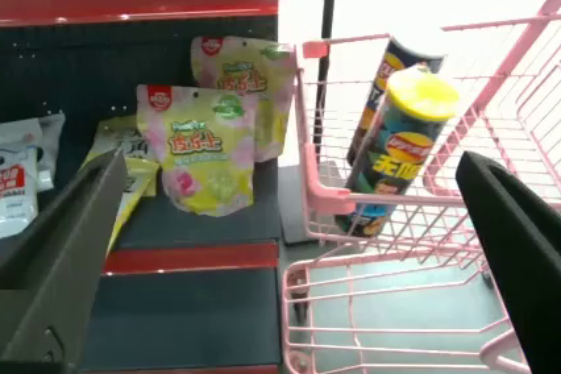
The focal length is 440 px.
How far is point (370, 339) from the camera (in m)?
1.06
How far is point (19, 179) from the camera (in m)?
0.70
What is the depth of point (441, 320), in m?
1.09
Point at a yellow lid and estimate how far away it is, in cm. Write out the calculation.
Position in the image: (420, 94)
Endpoints: (393, 74), (452, 117)
Size in the image = √((452 - 393)² + (117 - 74)²) = 73 px
Physical size ≈ 6.9 cm
Distance = focal length × physical size / size in the image = 440 × 6.9 / 73 = 41.6 cm
